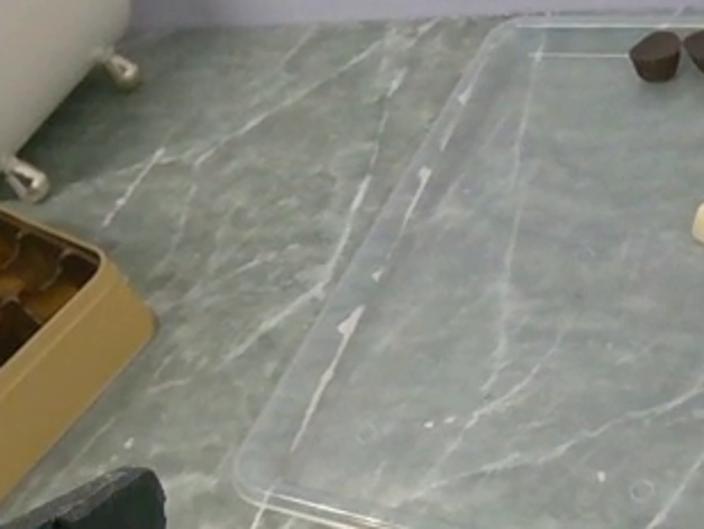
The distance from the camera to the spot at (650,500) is 411 mm.
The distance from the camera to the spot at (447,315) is 532 mm.
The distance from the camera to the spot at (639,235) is 520 mm.
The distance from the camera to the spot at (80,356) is 572 mm.
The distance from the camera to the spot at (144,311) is 598 mm.
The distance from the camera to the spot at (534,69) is 653 mm.
